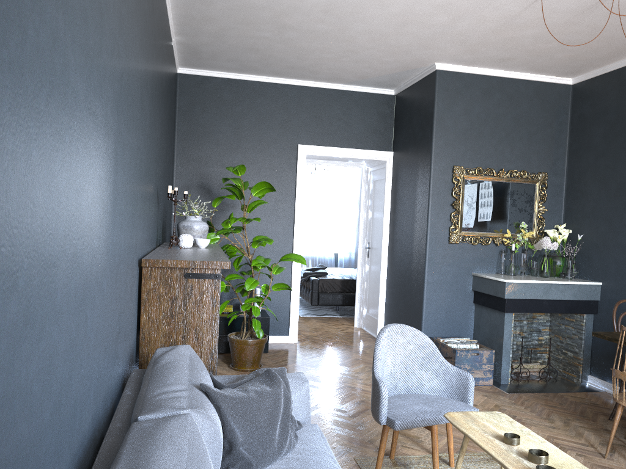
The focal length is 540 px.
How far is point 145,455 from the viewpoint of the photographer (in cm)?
138

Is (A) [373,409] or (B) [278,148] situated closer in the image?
(A) [373,409]

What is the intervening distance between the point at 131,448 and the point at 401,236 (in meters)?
4.83

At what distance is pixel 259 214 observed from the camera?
6.13 meters

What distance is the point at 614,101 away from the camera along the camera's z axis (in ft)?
16.4

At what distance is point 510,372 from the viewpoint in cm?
514

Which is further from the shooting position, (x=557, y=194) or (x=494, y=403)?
(x=557, y=194)

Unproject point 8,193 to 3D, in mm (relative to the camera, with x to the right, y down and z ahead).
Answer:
(-484, -78, 861)

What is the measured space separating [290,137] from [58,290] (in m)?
5.13

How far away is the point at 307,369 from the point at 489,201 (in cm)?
245

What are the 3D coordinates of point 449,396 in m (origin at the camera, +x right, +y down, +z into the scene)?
(0.80, 0.91, 3.20)

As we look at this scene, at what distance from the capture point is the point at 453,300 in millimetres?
5431

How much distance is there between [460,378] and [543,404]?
174 centimetres

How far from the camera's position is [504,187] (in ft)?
17.9

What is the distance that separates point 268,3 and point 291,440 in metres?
3.14

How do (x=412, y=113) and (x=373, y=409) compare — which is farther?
(x=412, y=113)

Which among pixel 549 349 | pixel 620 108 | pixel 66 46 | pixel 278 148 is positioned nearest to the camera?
pixel 66 46

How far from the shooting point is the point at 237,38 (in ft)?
15.8

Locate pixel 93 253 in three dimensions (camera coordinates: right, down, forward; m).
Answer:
(-0.64, 0.03, 1.59)

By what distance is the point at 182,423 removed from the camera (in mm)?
1599

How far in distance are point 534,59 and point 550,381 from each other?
302 centimetres

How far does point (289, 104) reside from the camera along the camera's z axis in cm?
614

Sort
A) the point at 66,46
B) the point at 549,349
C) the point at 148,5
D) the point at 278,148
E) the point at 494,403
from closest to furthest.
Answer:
the point at 66,46
the point at 148,5
the point at 494,403
the point at 549,349
the point at 278,148
